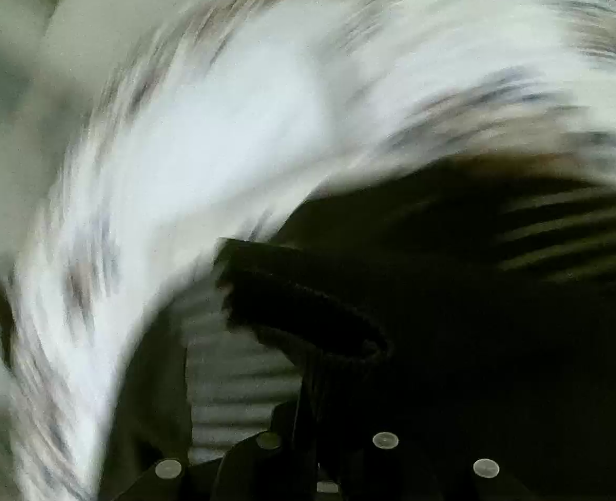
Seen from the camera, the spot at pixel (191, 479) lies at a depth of 2.6 inches.
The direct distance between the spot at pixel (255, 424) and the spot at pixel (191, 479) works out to 3.5 inches.
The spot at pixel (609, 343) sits 3.9 inches from the camera.
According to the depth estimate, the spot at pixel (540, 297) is 4.7 inches from the camera.
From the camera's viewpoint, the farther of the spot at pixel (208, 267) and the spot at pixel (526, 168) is the spot at pixel (208, 267).
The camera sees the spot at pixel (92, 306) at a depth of 11.2 inches.
